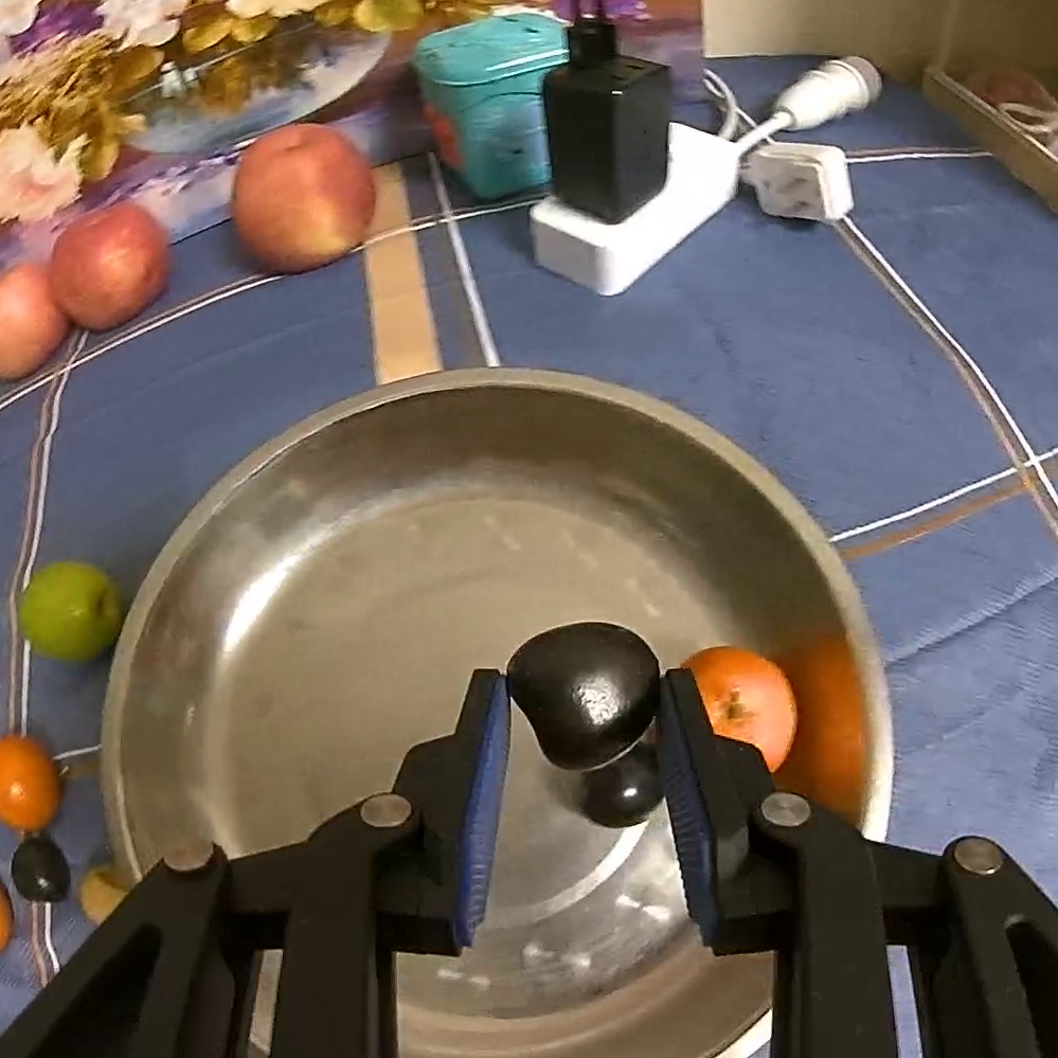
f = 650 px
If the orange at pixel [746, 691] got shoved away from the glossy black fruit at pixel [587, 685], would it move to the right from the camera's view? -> yes
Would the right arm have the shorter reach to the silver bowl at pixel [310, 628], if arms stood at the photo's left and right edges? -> no
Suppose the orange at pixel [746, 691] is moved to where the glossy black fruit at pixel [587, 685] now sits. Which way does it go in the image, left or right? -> left
